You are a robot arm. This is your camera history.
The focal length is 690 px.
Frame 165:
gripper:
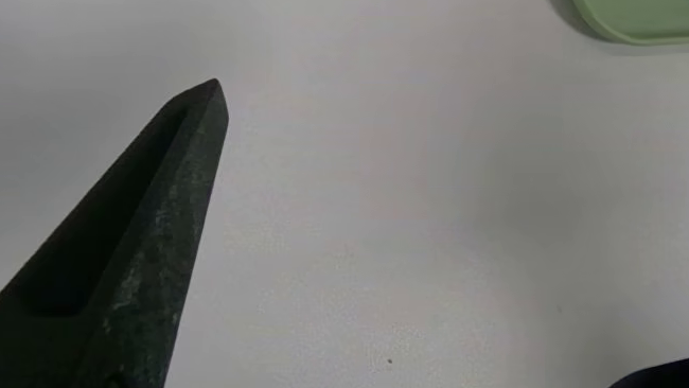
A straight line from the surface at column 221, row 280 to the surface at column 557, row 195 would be 14.3 cm long.
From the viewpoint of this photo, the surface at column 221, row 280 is 26.6 cm away.
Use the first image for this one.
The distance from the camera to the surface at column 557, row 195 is 29.0 cm.
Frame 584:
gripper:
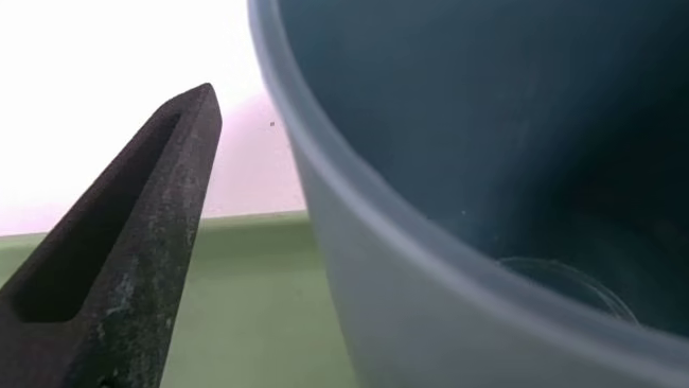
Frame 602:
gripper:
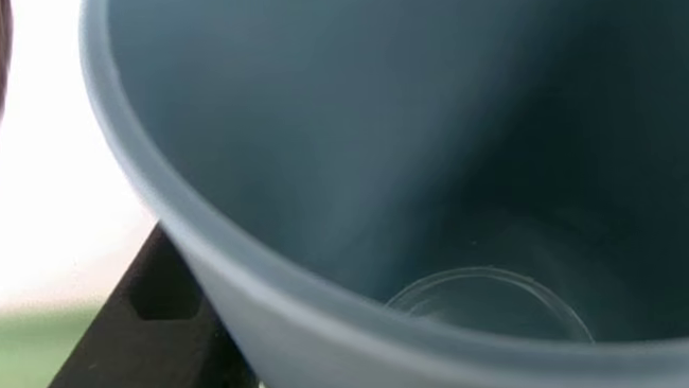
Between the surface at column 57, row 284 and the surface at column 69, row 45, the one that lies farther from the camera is the surface at column 69, row 45.
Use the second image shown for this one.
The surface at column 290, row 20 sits 6.1 cm from the camera.
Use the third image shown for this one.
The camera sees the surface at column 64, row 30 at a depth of 28.4 cm.
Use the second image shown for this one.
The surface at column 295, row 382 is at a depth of 14.6 cm.
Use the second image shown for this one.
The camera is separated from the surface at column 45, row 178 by 18.0 cm.
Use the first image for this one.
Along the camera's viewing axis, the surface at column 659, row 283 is 30.3 cm out.
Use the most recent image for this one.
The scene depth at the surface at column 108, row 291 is 22.6 cm.
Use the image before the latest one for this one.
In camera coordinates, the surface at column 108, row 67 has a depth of 19.6 cm.
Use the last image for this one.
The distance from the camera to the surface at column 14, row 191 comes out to 24.6 cm.
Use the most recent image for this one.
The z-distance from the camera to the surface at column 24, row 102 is 26.5 cm.
